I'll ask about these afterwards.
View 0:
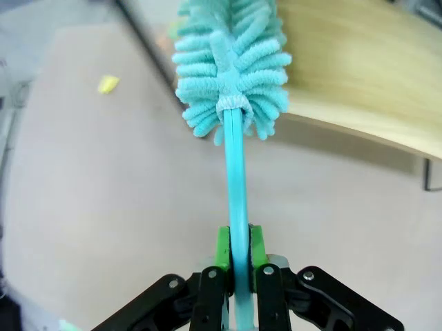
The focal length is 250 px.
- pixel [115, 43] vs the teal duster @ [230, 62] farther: Pixel [115, 43]
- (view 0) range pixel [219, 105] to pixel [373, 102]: 165 mm
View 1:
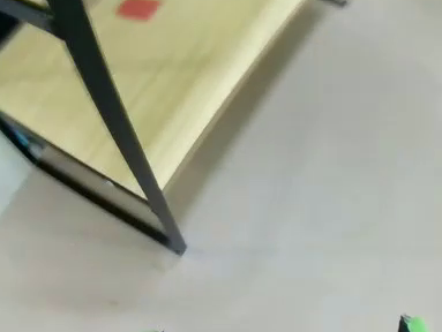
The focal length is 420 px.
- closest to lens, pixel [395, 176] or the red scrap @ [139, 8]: The red scrap @ [139, 8]
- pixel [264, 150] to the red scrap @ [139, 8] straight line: 209 mm
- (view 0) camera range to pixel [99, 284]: 354 mm
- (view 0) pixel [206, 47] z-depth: 131 mm
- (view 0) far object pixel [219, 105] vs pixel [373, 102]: Pixel [373, 102]
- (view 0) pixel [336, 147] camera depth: 362 mm
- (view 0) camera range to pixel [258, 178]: 362 mm
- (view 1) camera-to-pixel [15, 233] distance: 422 mm
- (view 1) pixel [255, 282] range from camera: 403 mm
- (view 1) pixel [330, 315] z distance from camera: 390 mm
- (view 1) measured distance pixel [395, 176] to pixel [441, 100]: 138 mm
